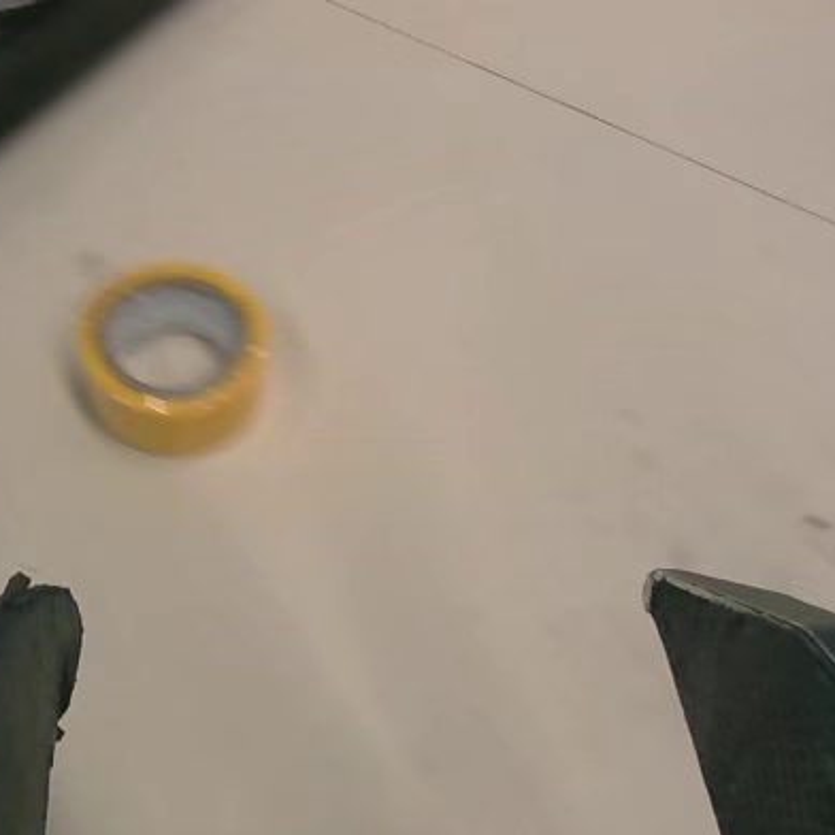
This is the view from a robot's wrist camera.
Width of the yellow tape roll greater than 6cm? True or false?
False.
